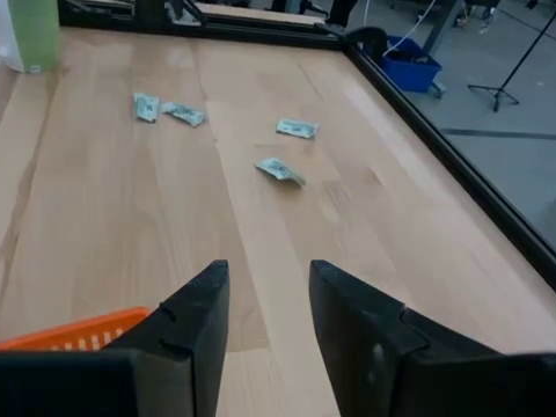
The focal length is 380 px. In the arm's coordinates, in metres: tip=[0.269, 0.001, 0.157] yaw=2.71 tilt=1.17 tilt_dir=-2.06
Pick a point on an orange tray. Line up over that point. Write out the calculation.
Orange tray: pixel (86, 335)
Spot straight below the gripper: below the picture
Offset right in the picture: about -0.076 m
Offset up in the picture: about 0.036 m
Picture right, in the arm's axes = (cos(yaw), sin(yaw)) = (cos(2.71), sin(2.71)) = (-0.908, 0.418)
Picture up, in the arm's axes = (-sin(yaw), cos(yaw)) = (-0.418, -0.908)
Move = offset right * picture right + offset up * picture up = -0.076 * (-0.908, 0.418) + 0.036 * (-0.418, -0.908) = (0.054, -0.064) m
Goal = tip + move = (0.269, 0.001) + (0.054, -0.064) = (0.323, -0.063) m
Distance to move = sqrt(0.054^2 + (-0.064)^2) = 0.084 m
Lined up before moving (within 0.02 m)? 0.084 >= 0.02, so no
